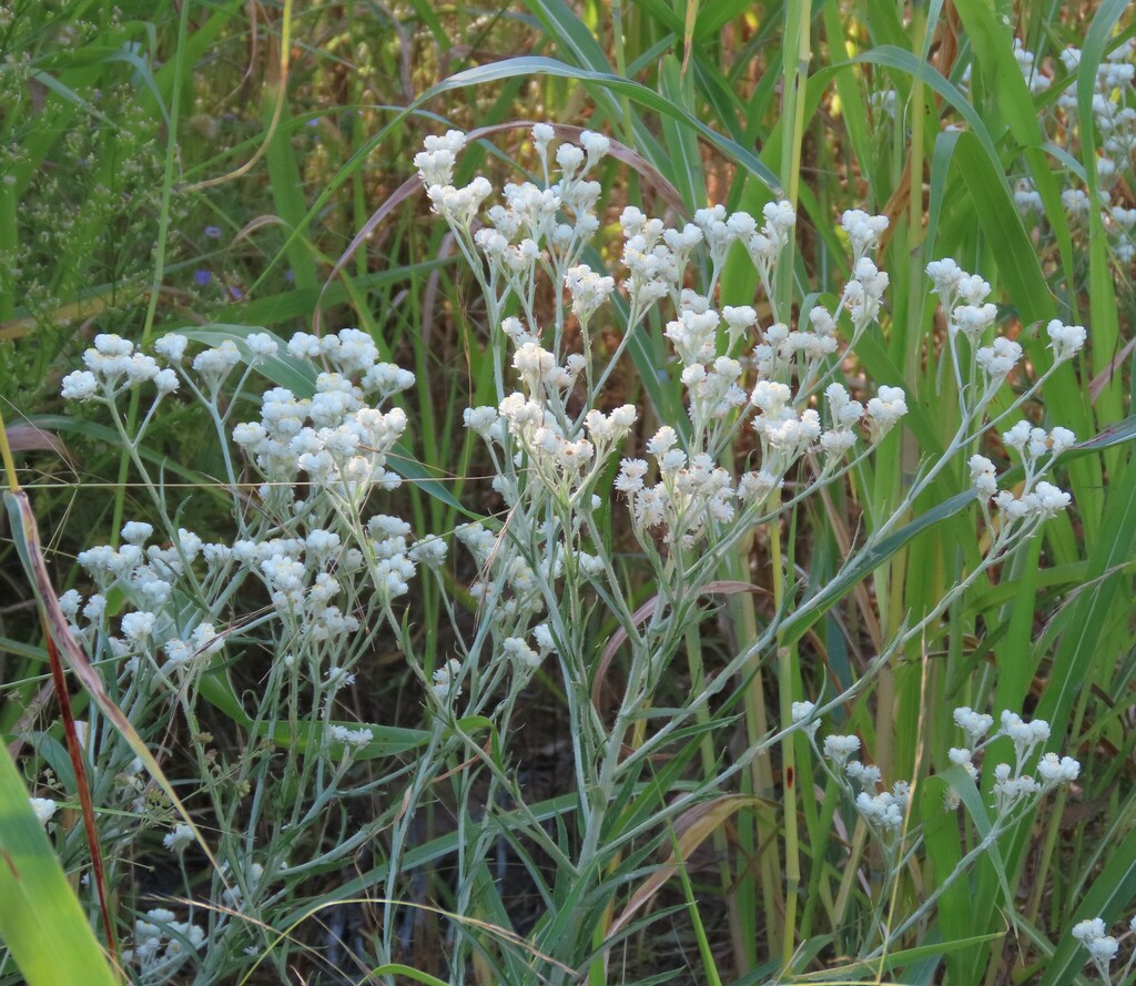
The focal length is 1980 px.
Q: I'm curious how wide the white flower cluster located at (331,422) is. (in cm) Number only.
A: 7.9
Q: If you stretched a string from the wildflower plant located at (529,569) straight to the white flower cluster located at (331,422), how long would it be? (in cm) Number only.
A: 13.2
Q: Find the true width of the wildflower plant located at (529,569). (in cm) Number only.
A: 47.5
